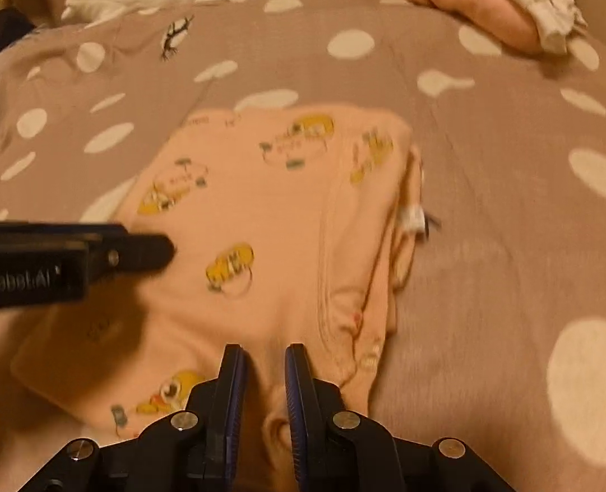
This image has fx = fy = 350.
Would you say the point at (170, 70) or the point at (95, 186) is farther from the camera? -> The point at (170, 70)
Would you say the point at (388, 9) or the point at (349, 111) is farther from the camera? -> The point at (388, 9)
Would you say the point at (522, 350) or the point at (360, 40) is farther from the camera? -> The point at (360, 40)
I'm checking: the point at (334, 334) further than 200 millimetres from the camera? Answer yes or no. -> No
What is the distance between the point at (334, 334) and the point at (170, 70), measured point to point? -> 552 millimetres
